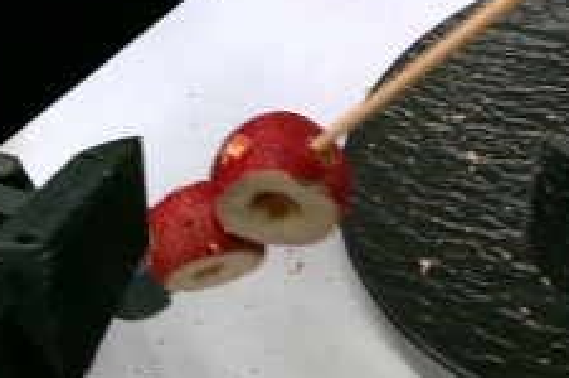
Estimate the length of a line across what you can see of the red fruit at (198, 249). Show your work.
Real size ≈ 2.5 cm
Opposite edges: (159, 204), (225, 280)
Apparent size = √((225 - 159)² + (280 - 204)²) = 101 px
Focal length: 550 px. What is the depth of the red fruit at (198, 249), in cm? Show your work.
Depth = focal length × real size / apparent size = 550 × 2.5 / 101 = 13.6 cm
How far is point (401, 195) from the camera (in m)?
0.223
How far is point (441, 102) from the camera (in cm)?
25.1
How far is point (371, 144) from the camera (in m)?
0.245
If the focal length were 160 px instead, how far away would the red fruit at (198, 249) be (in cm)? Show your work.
Depth = focal length × real size / apparent size = 160 × 2.5 / 101 = 4.0 cm
